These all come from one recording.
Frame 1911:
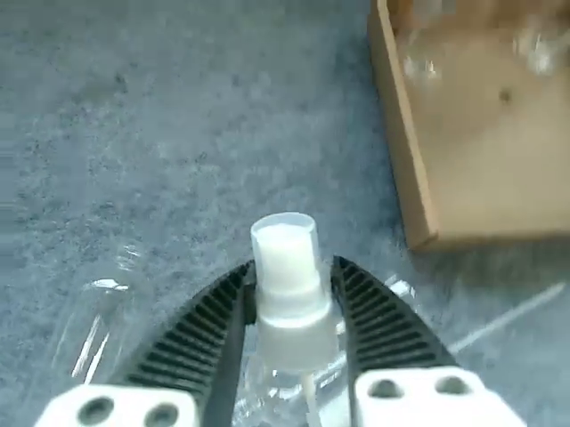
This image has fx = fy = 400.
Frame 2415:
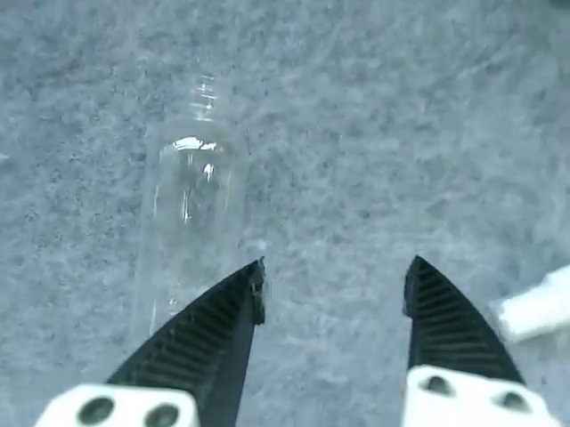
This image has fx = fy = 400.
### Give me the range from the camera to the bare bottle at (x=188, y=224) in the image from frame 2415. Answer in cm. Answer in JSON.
{"result_cm": 19.1}

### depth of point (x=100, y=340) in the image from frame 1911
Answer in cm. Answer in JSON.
{"result_cm": 22.6}

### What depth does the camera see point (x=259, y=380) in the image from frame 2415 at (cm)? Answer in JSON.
{"result_cm": 19.9}

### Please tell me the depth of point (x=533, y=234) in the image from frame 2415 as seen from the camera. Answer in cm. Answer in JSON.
{"result_cm": 16.9}

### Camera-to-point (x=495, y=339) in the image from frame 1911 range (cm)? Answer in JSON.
{"result_cm": 22.4}

